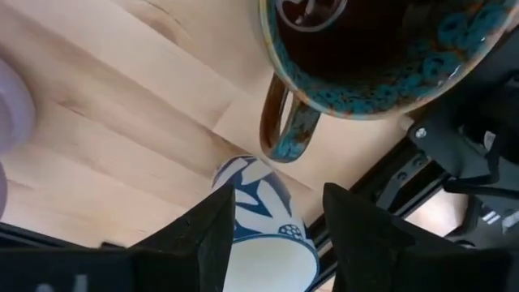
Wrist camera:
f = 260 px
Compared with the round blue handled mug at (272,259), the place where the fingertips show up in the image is higher.
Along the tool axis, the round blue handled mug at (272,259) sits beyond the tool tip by 29 millimeters.
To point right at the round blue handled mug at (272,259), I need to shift 2 millimeters left and 62 millimeters down.
